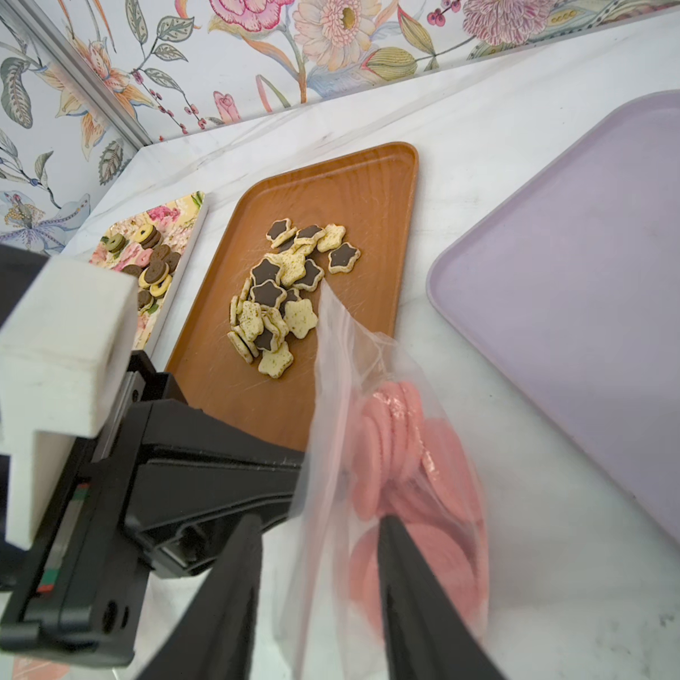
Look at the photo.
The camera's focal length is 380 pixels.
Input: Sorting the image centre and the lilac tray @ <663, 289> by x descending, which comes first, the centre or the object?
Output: the object
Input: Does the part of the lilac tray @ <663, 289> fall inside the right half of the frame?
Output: yes
